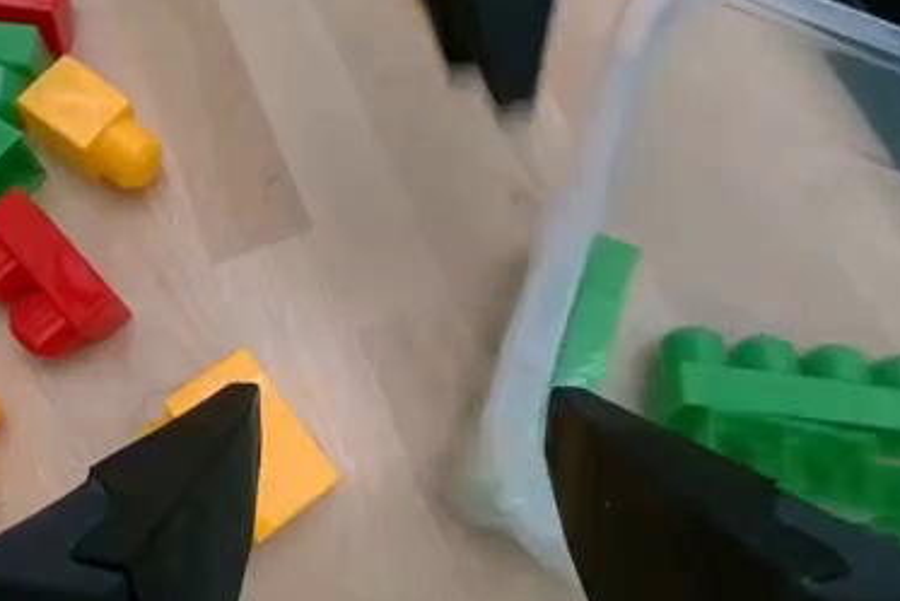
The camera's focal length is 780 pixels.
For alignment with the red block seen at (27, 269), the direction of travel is left.
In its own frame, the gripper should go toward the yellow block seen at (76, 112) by 12.2 cm left and 0.6 cm up.
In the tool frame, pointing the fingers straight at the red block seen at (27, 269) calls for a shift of 13.2 cm left and 4.7 cm down.
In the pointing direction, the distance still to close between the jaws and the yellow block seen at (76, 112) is 23.4 cm.
